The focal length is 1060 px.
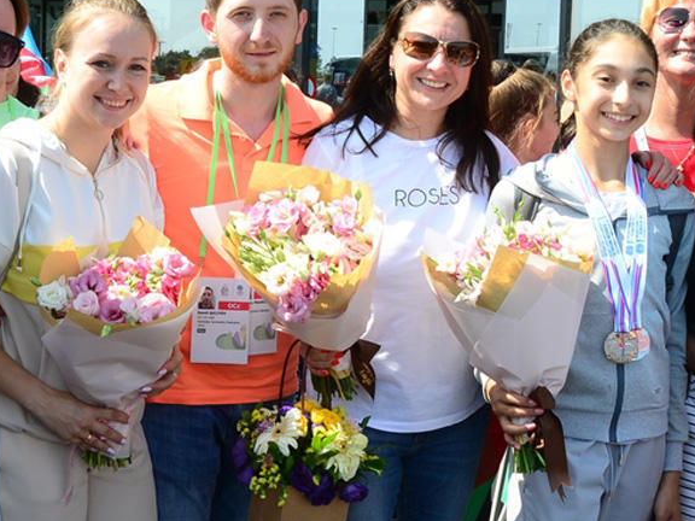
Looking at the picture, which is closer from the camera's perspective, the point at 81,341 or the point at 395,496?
the point at 81,341

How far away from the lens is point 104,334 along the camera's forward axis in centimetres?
276

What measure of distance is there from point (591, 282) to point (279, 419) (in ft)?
3.34

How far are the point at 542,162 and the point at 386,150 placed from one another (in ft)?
1.64

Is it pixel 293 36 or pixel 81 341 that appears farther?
pixel 293 36

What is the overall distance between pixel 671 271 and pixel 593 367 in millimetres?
406

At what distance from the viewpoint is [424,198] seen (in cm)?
338

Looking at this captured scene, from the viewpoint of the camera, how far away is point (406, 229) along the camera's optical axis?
3.34 meters

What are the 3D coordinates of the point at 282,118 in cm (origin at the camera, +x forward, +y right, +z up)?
(354, -21, 47)

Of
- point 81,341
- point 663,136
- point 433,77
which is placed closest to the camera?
point 81,341

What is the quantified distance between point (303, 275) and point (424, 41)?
92cm

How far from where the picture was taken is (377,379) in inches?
130

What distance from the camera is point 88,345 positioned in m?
2.82

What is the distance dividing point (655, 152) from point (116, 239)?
1732 millimetres

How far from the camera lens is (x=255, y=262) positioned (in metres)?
3.01

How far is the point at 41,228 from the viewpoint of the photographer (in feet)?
9.85

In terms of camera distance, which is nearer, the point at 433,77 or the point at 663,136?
the point at 433,77

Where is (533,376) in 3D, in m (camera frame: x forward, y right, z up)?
(3.02, 0.53, -0.33)

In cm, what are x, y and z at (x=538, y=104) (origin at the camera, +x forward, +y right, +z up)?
(519, 94, 76)

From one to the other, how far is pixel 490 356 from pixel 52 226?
1.29m

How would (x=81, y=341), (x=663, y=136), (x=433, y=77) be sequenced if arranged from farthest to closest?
(x=663, y=136) → (x=433, y=77) → (x=81, y=341)

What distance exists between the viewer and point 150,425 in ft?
10.9

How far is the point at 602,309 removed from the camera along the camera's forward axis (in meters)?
3.21
